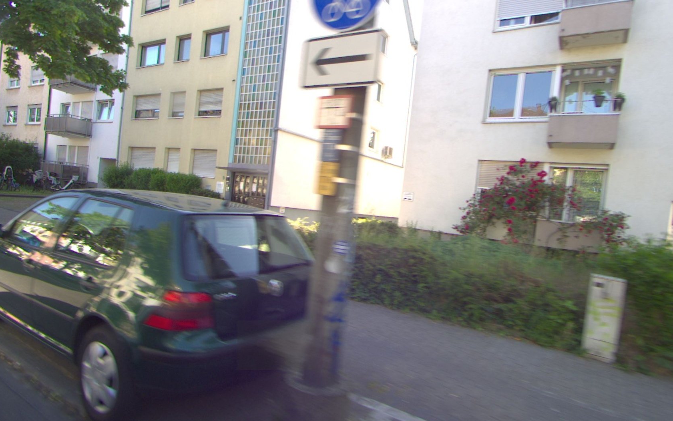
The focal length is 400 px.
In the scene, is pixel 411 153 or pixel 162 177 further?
pixel 162 177

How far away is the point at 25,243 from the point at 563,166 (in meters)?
12.3

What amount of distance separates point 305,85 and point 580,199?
9854mm

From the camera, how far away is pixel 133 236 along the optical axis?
263 centimetres

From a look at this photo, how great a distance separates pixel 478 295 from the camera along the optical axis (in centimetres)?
549

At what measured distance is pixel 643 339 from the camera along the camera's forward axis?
4536 mm

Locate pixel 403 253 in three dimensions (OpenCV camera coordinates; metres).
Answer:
(1.07, 0.66, 6.20)

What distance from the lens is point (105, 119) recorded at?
24.7 m

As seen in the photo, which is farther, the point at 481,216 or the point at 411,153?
the point at 411,153

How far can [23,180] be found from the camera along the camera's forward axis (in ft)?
89.6

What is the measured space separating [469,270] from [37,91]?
34.5 metres

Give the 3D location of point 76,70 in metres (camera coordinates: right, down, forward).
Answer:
(-6.17, -3.20, 9.69)

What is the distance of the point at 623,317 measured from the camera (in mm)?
4999

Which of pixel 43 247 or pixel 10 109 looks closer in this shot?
pixel 43 247

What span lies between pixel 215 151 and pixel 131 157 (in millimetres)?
6936

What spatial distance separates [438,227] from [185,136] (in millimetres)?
13356

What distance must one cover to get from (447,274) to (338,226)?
13.8 feet

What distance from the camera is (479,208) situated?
11.2 m

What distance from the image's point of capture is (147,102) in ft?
72.5

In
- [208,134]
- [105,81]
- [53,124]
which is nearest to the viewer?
[105,81]

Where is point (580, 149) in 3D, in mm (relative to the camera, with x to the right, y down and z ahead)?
(6965, -1664, 11056)

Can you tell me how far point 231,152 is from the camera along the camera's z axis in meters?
18.0

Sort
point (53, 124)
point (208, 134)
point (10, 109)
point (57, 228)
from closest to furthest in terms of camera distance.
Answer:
point (57, 228) < point (208, 134) < point (53, 124) < point (10, 109)
